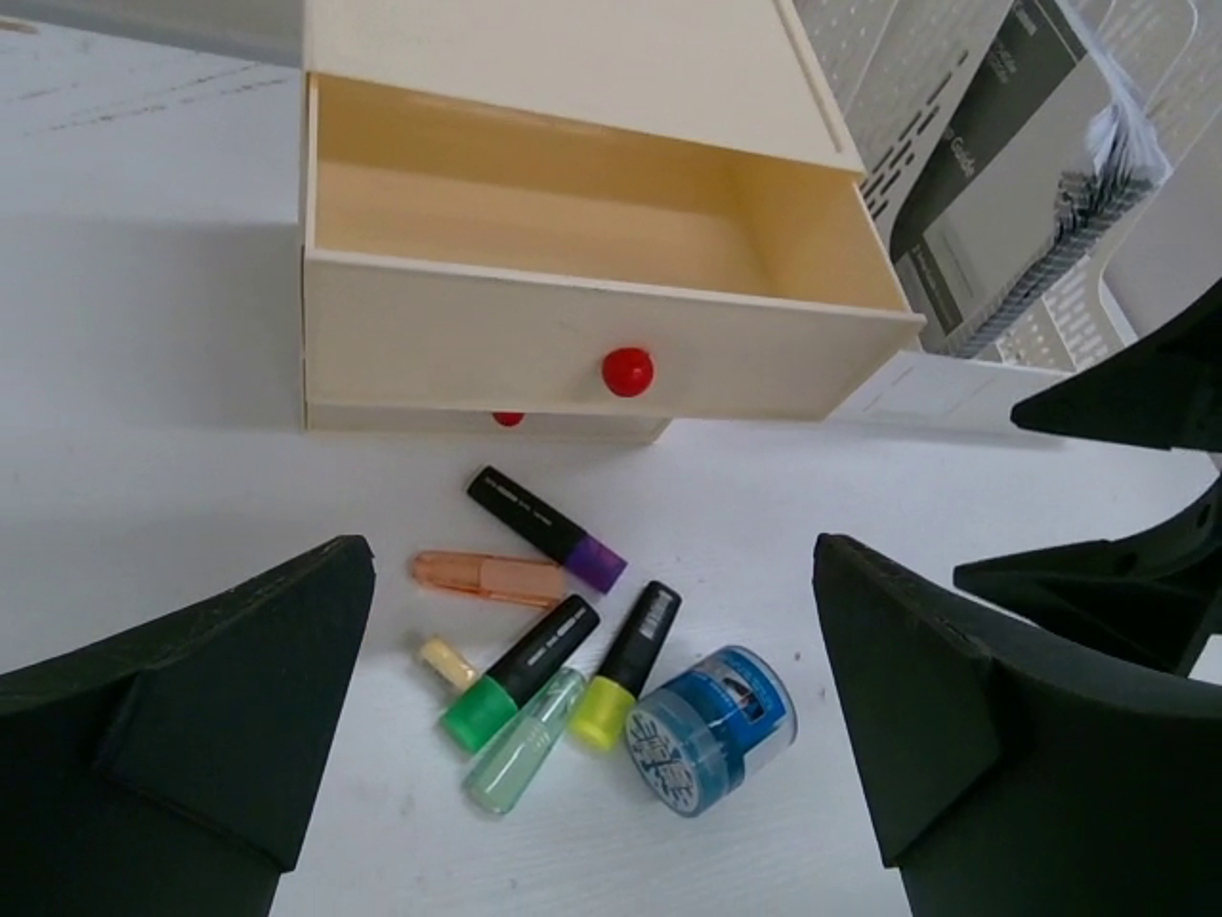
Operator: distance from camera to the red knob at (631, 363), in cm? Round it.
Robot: ~27 centimeters
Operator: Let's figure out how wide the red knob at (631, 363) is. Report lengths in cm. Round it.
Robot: ~2 centimeters
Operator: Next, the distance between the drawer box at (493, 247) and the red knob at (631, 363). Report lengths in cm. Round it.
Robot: ~10 centimeters
